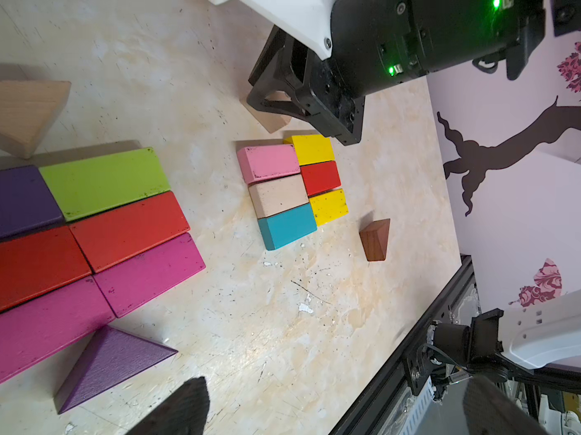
**For a student exercise: find the displacement, in the gripper frame, from the fingertips to the tan triangle at <5, 112>.**
15.6 cm left, 7.8 cm up and 8.1 cm forward, gripper frame.

**What distance lies between the magenta block at <141, 278> and the tips of the gripper?**
Close to 15.2 cm.

**Is the green block at <91, 185> further left than the gripper is?**
Yes.

**How far ahead of the fingertips is the purple triangle at <119, 354>, measured along the gripper's pointing direction?**
About 4.9 cm, forward only.

